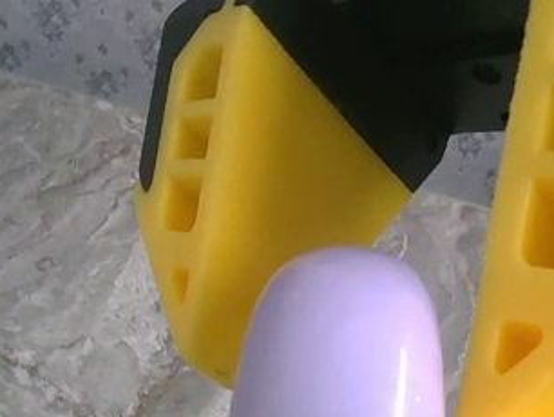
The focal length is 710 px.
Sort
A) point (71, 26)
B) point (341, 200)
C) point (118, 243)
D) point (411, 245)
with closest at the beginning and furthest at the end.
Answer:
point (341, 200), point (118, 243), point (411, 245), point (71, 26)

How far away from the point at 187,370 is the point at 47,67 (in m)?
0.48

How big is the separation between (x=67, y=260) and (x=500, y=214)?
0.50 m

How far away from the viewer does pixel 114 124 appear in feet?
2.29

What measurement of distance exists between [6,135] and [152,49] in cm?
19.0

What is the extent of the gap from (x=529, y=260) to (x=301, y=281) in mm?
28

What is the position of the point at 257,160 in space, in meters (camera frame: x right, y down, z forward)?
(-0.003, -0.008, 0.125)

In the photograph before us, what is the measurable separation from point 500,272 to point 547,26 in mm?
29

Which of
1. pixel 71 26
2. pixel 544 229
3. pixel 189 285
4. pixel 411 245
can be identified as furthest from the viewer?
pixel 71 26

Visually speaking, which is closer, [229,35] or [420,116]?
[229,35]

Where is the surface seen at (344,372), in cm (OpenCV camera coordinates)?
(0.6, 1.4, 6.0)

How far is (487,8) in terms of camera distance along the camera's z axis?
131mm

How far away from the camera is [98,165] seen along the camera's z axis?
63.8cm

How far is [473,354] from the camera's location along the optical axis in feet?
0.26

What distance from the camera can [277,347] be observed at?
63mm

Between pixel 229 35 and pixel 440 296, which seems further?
pixel 440 296

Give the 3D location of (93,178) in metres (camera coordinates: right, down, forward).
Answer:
(-0.157, -0.025, 0.623)

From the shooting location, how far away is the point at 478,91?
149 millimetres

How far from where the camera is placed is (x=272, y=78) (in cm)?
12.7

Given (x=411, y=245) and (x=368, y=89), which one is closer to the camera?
(x=368, y=89)

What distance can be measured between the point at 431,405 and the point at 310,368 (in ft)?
0.04

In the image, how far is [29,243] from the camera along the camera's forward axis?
1.794 ft

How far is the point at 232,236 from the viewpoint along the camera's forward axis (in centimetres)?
12.1
